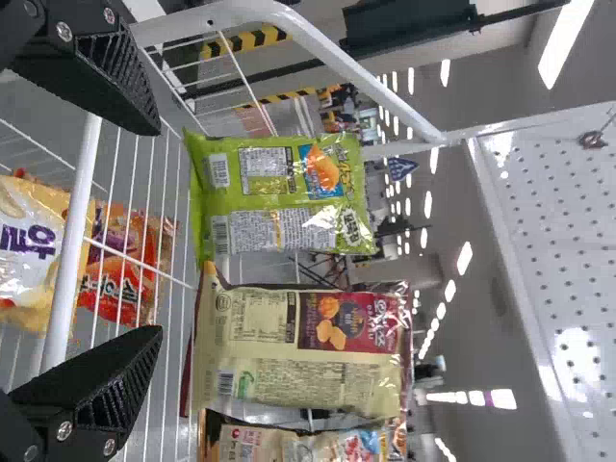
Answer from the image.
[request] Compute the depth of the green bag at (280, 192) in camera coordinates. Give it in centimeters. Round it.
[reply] It's about 45 centimeters away.
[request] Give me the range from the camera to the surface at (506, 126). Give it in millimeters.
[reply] Depth: 498 millimeters.
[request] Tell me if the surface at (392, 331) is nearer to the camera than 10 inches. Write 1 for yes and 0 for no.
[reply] 0
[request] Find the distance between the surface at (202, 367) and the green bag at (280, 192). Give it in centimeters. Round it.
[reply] Somewhere around 21 centimeters.
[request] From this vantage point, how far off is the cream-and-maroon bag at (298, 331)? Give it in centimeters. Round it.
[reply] Estimated at 38 centimeters.
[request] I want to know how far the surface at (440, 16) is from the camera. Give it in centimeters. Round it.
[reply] That's 218 centimeters.
